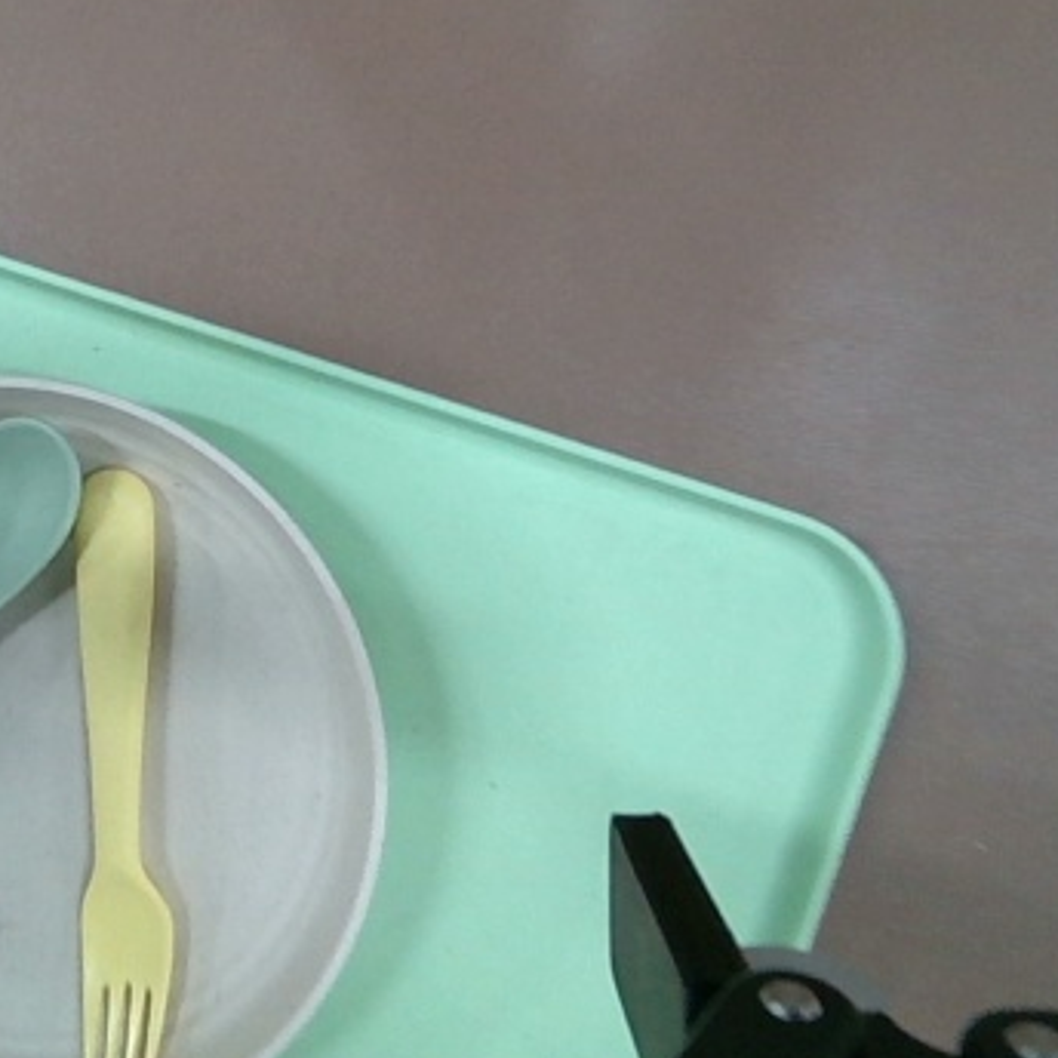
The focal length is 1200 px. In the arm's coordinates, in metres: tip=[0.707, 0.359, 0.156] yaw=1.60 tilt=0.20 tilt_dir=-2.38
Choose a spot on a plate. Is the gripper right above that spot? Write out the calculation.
Plate: at (262, 788)
Spot straight below the gripper: (405, 660)
Error right in the picture ≈ -0.039 m
Error up in the picture ≈ -0.035 m
Picture right, in the arm's axes = (cos(yaw), sin(yaw)) = (cos(1.60), sin(1.60)) = (-0.029, 1.000)
Picture up, in the arm's axes = (-sin(yaw), cos(yaw)) = (-1.000, -0.029)
Move = error right × picture right + error up × picture up = -0.039 × (-0.029, 1.000) + (-0.035) × (-1.000, -0.029) = (0.036, -0.038) m
Goal = tip + move = (0.707, 0.359) + (0.036, -0.038) = (0.743, 0.321) m
Distance to move = √(0.036² + (-0.038)²) = 0.052 m
Lined up (within 0.02 m)? 0.052 ≥ 0.02, so no
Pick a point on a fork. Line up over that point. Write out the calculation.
Fork: at (127, 918)
Spot straight below the gripper: (405, 660)
Error right in the picture ≈ -0.075 m
Error up in the picture ≈ -0.069 m
Picture right, in the arm's axes = (cos(yaw), sin(yaw)) = (cos(1.60), sin(1.60)) = (-0.029, 1.000)
Picture up, in the arm's axes = (-sin(yaw), cos(yaw)) = (-1.000, -0.029)
Move = error right × picture right + error up × picture up = -0.075 × (-0.029, 1.000) + (-0.069) × (-1.000, -0.029) = (0.071, -0.073) m
Goal = tip + move = (0.707, 0.359) + (0.071, -0.073) = (0.778, 0.286) m
Distance to move = √(0.071² + (-0.073)²) = 0.102 m
Lined up before the move (within 0.02 m)? 0.102 ≥ 0.02, so no
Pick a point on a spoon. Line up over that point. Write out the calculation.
Spoon: at (4, 512)
Spot straight below the gripper: (405, 660)
Error right in the picture ≈ -0.105 m
Error up in the picture ≈ 0.040 m
Picture right, in the arm's axes = (cos(yaw), sin(yaw)) = (cos(1.60), sin(1.60)) = (-0.029, 1.000)
Picture up, in the arm's axes = (-sin(yaw), cos(yaw)) = (-1.000, -0.029)
Move = error right × picture right + error up × picture up = -0.105 × (-0.029, 1.000) + 0.040 × (-1.000, -0.029) = (-0.037, -0.106) m
Goal = tip + move = (0.707, 0.359) + (-0.037, -0.106) = (0.670, 0.253) m
Distance to move = √((-0.037)² + (-0.106)²) = 0.112 m
Lined up before the move (within 0.02 m)? 0.112 ≥ 0.02, so no
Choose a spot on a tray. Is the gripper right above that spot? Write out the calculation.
Tray: at (604, 635)
Spot straight below the gripper: (405, 660)
Error right in the picture ≈ 0.052 m
Error up in the picture ≈ 0.006 m
Picture right, in the arm's axes = (cos(yaw), sin(yaw)) = (cos(1.60), sin(1.60)) = (-0.029, 1.000)
Picture up, in the arm's axes = (-sin(yaw), cos(yaw)) = (-1.000, -0.029)
Move = error right × picture right + error up × picture up = 0.052 × (-0.029, 1.000) + 0.006 × (-1.000, -0.029) = (-0.008, 0.052) m
Goal = tip + move = (0.707, 0.359) + (-0.008, 0.052) = (0.699, 0.411) m
Distance to move = √((-0.008)² + 0.052²) = 0.053 m
Lined up (within 0.02 m)? 0.053 ≥ 0.02, so no
